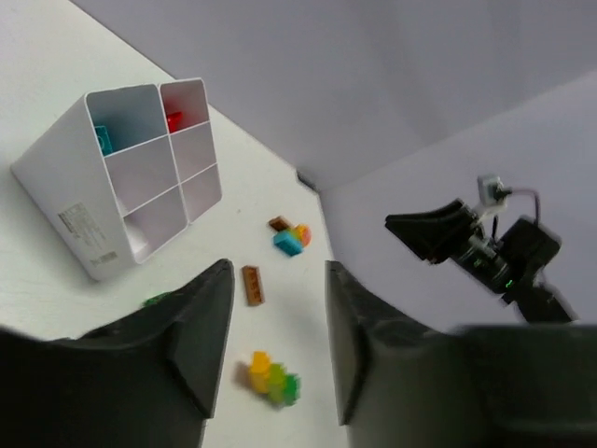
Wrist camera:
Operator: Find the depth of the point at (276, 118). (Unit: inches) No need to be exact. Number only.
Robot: 31
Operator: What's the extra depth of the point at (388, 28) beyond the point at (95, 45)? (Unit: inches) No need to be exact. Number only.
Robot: 5
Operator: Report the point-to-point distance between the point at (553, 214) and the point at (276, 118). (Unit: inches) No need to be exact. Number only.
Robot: 25
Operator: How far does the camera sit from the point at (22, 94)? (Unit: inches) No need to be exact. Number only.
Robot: 15
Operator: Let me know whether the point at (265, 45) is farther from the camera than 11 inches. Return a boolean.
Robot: True
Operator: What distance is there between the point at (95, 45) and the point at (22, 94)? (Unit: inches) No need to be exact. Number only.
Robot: 6
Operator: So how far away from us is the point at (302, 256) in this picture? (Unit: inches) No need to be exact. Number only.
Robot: 33
